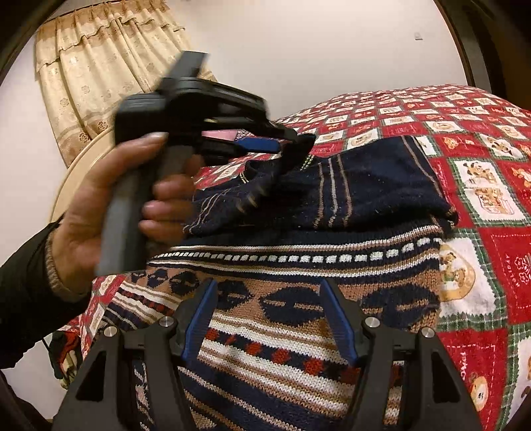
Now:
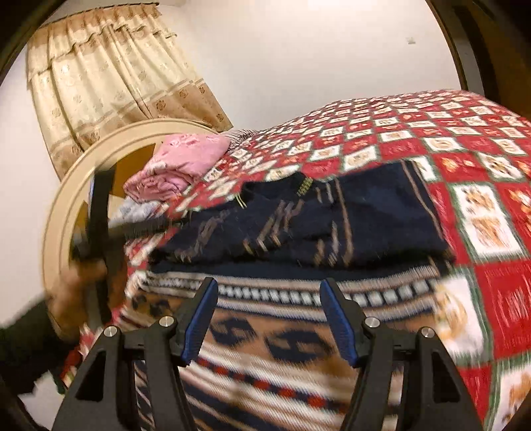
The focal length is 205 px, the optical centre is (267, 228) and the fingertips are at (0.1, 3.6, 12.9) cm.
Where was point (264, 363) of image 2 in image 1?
[258, 326]
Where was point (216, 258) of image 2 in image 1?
[217, 228]
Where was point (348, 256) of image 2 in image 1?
[348, 218]
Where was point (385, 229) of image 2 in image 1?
[385, 192]
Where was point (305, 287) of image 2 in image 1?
[304, 248]
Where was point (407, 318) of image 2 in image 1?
[411, 274]
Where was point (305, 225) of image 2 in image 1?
[307, 195]
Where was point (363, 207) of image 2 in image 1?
[363, 175]
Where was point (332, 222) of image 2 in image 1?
[333, 190]
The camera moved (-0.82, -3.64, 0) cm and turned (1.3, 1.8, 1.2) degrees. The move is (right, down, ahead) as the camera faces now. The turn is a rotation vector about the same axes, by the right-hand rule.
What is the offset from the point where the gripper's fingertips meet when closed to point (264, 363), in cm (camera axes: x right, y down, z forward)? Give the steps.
Match in image 1: (258, 326)
Lens distortion: too large to triangulate
Estimated depth ≈ 15.3 cm
Right of the camera ≈ -0.3 cm
Down from the camera ≈ 12.1 cm
Offset = (right, down, depth) - fingertips = (-0.3, 12.1, 15.3) - (0.1, 3.6, 12.9) = (-0.4, 8.5, 2.4) cm
Between the fingers? no
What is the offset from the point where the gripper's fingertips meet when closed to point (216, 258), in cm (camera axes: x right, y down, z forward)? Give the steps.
Match in image 1: (217, 228)
Lens distortion: small
Corrected for the turn = (217, 228) rotated by (-1.3, -1.8, -1.2) degrees = (210, 234)
Shift in y = 234 - 258 = -24 px
Pixels from centre = 234 - 228 = 6 px
Depth = (focal length * move down - pixels from centre * move ahead) / shift = (205 * (-3.64) - 6 * 0) / (-24) = (-746.2 - 0) / (-24) = -746.2 / (-24) = 31.1 cm
Right of the camera ≈ -8.1 cm
Down from the camera ≈ 4.7 cm
Offset = (right, down, depth) - fingertips = (-8.1, 4.7, 31.1) - (0.1, 3.6, 12.9) = (-8.2, 1.1, 18.2) cm
Between the fingers? no
